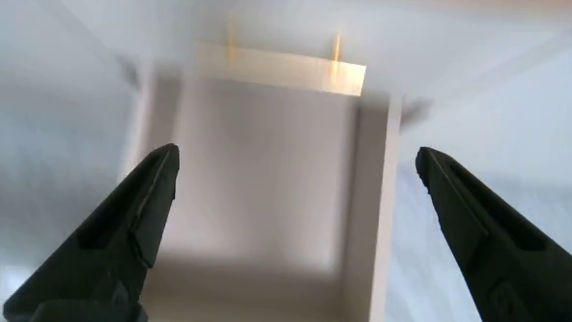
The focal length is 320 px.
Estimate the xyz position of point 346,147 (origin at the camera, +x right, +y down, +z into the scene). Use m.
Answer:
(0.114, -0.025, 0.595)

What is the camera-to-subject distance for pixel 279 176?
1.901 feet

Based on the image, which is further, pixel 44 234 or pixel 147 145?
pixel 44 234

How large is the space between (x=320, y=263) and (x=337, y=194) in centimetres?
12.8

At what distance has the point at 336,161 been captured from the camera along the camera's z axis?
59.2 cm

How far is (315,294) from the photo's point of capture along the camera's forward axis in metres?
0.547

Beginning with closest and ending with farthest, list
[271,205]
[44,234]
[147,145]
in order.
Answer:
[147,145] → [271,205] → [44,234]

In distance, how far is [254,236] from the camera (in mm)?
557

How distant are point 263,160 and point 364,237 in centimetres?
22.2

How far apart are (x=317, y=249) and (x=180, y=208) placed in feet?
0.831

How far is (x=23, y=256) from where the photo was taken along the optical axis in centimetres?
83.7

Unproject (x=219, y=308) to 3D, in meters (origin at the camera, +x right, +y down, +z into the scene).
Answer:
(-0.112, 0.252, 0.528)

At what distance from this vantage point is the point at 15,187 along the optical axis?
2.819 feet

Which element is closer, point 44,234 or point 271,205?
point 271,205

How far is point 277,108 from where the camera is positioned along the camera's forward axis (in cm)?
57.8

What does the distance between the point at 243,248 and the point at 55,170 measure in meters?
0.678

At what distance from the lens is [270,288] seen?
1.769ft

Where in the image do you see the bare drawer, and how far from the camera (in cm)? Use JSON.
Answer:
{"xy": [269, 212], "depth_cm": 56.8}
